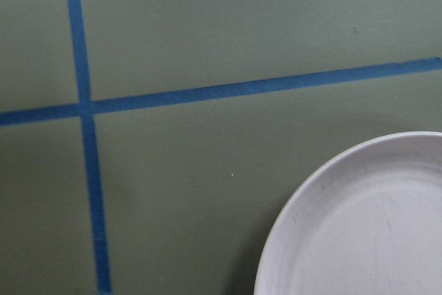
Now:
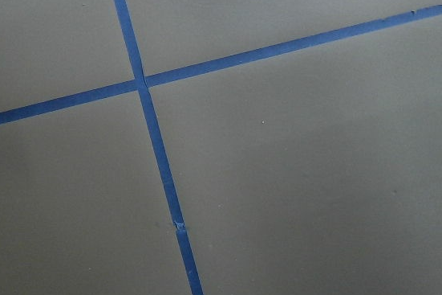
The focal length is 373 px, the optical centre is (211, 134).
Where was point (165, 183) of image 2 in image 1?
[97, 238]
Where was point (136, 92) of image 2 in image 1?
[78, 118]
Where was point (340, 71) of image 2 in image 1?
[338, 121]
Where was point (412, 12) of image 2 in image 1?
[438, 59]
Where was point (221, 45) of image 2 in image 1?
[190, 73]
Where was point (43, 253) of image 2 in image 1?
out of view
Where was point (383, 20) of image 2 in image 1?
[399, 65]
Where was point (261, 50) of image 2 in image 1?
[239, 84]
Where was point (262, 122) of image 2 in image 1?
[231, 175]
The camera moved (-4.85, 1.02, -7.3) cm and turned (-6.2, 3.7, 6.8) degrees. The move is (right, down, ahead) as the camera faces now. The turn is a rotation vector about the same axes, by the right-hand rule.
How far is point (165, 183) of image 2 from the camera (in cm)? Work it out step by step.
Same point in image 1: (97, 238)
Lens distortion: small
Corrected for the turn = (97, 238) rotated by (6.2, -3.7, -6.8) degrees = (84, 211)
Parallax in x = 84 - 165 = -81 px
Pixels from centre = 84 - 211 = -127 px
Depth = (focal length * move right - pixels from centre * move ahead) / parallax = (373 * (-4.85) - (-127) * (-7.3)) / (-81) = (-1809.05 - 927.1) / (-81) = -2736.15 / (-81) = 33.8 cm
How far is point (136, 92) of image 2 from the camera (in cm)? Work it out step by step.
Same point in image 1: (78, 118)
Lens distortion: small
Corrected for the turn = (78, 118) rotated by (6.2, -3.7, -6.8) degrees = (46, 94)
Parallax in x = 46 - 136 = -90 px
Pixels from centre = 46 - 211 = -165 px
Depth = (focal length * move right - pixels from centre * move ahead) / parallax = (373 * (-4.85) - (-165) * (-7.3)) / (-90) = (-1809.05 - 1204.5) / (-90) = -3013.55 / (-90) = 33.5 cm
